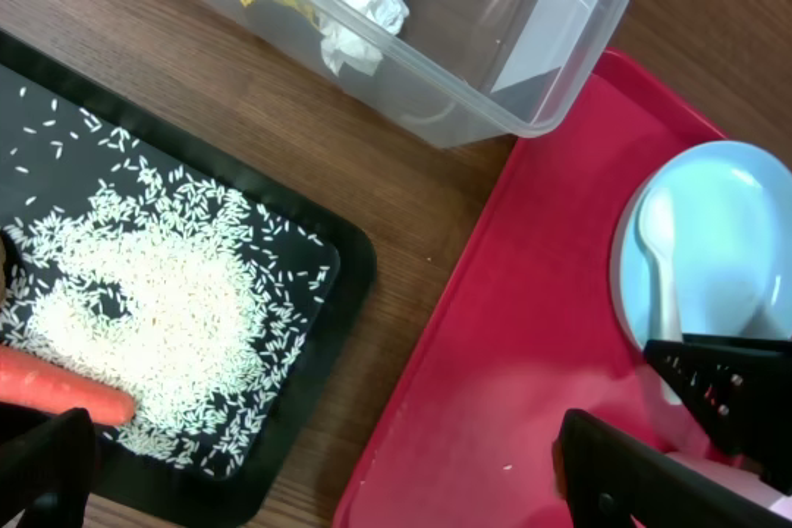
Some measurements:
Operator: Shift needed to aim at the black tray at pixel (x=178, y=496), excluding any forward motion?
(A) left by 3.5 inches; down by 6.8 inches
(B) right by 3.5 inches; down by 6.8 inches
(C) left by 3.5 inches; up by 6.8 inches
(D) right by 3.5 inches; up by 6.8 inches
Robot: (A)
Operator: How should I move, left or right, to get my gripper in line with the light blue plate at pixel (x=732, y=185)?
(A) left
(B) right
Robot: (B)
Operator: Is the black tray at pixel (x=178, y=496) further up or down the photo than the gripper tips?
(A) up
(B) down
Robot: (B)
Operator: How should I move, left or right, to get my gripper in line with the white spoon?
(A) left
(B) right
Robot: (B)
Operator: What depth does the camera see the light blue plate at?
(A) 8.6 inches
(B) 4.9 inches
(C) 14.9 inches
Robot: (C)
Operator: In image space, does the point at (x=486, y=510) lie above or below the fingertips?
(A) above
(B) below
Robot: (B)
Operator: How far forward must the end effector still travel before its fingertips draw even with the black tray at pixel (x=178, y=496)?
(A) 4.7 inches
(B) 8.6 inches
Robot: (A)
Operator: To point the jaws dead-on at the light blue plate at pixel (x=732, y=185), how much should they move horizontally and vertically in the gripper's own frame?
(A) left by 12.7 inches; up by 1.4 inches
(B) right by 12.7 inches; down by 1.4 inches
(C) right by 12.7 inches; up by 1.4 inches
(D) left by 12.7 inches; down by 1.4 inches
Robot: (B)
